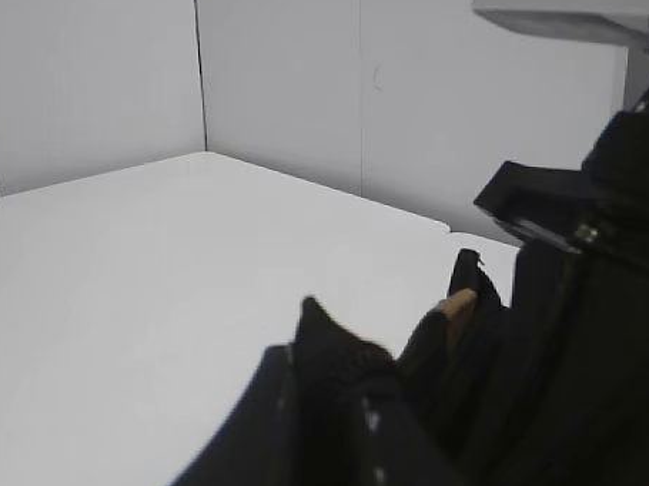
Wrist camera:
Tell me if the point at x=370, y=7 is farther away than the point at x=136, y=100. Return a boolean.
false
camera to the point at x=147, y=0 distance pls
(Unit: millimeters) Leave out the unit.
1002
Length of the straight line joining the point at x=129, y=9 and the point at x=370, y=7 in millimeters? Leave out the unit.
365
